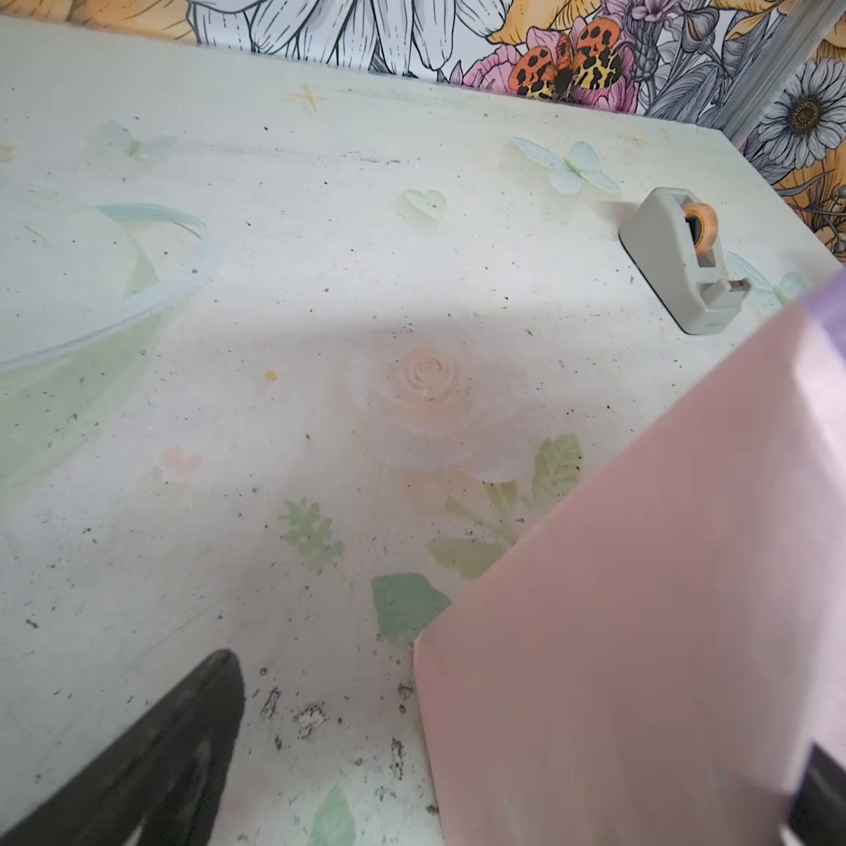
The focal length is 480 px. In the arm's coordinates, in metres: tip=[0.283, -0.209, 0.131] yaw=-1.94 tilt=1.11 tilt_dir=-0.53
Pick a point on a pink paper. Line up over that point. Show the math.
Pink paper: at (689, 639)
Spot straight below the gripper: (366, 729)
Error right in the picture ~ 0.021 m
Error up in the picture ~ 0.001 m
Picture right, in the arm's axes = (cos(yaw), sin(yaw)) = (cos(-1.94), sin(-1.94)) = (-0.361, -0.933)
Picture up, in the arm's axes = (-sin(yaw), cos(yaw)) = (0.933, -0.361)
Move = error right * picture right + error up * picture up = 0.021 * (-0.361, -0.933) + 0.001 * (0.933, -0.361) = (-0.007, -0.020) m
New position = tip + move = (0.283, -0.209) + (-0.007, -0.020) = (0.276, -0.229) m
Length of the move = sqrt((-0.007)**2 + (-0.020)**2) = 0.021 m
Lined up before the move (within 0.02 m)? 0.021 >= 0.02, so no
